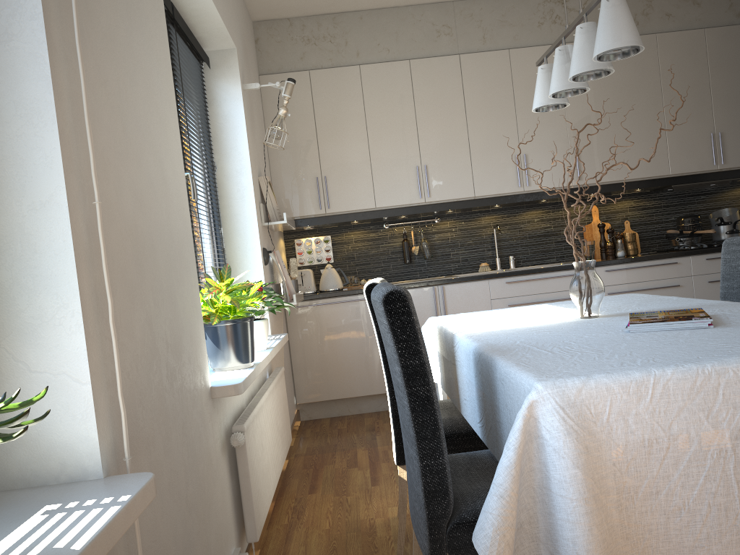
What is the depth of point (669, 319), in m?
1.74
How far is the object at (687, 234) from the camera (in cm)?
480.2
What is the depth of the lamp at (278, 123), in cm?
360.9
